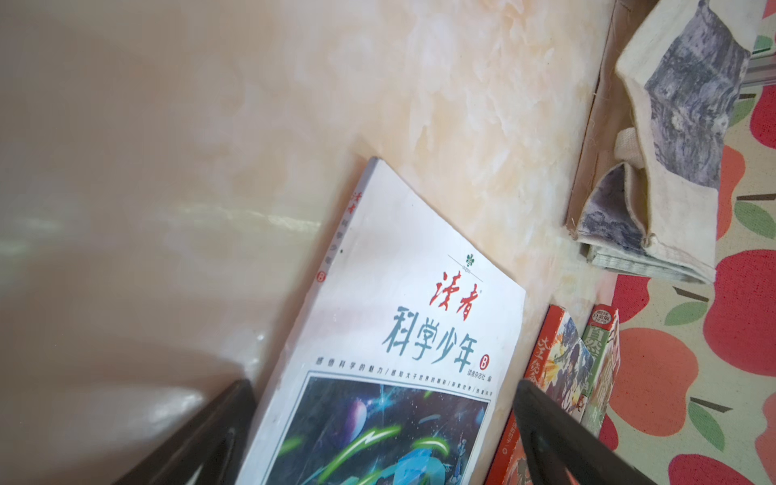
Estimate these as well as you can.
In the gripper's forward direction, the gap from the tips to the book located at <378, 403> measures 25 mm.
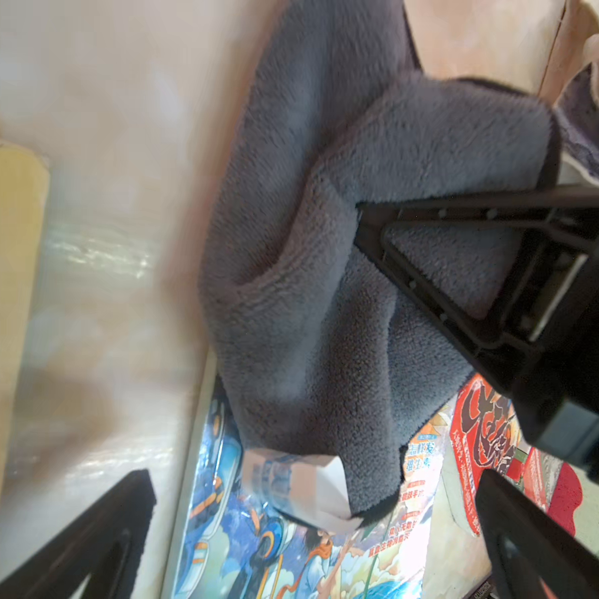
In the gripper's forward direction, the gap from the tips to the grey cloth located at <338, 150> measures 54 mm.
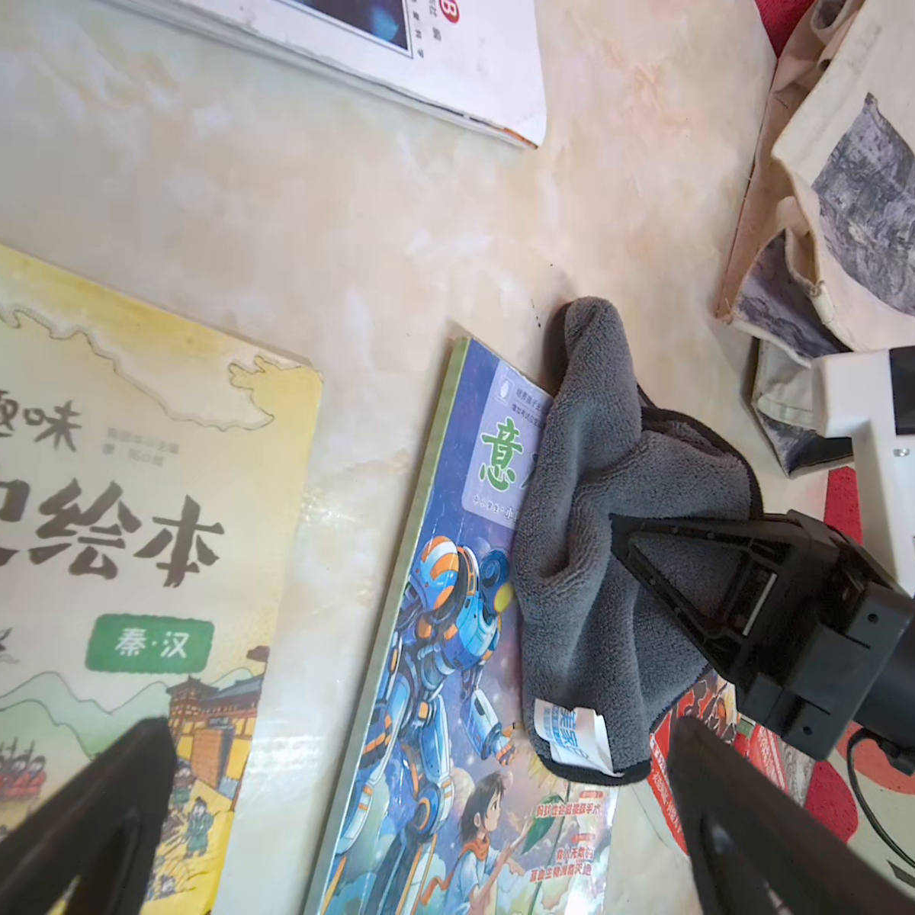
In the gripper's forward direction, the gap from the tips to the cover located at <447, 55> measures 186 mm.
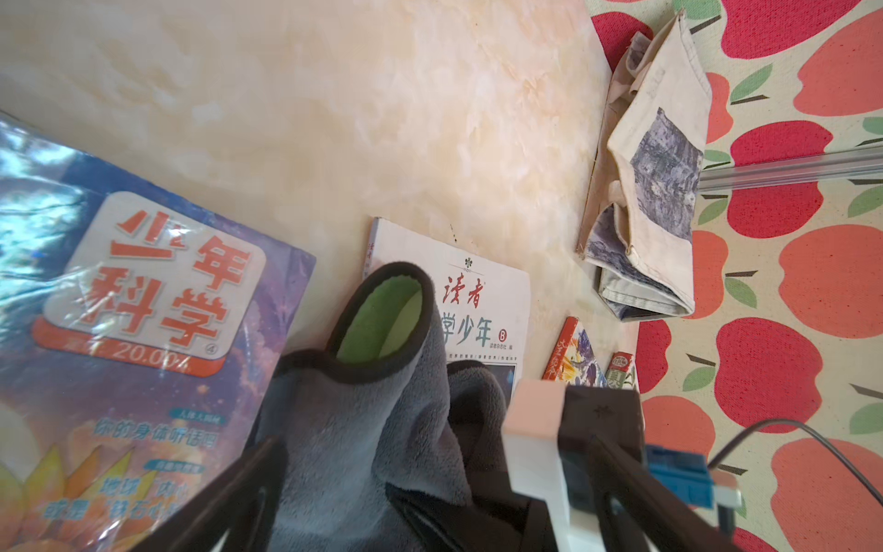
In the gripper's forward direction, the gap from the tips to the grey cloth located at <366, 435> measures 33 mm.
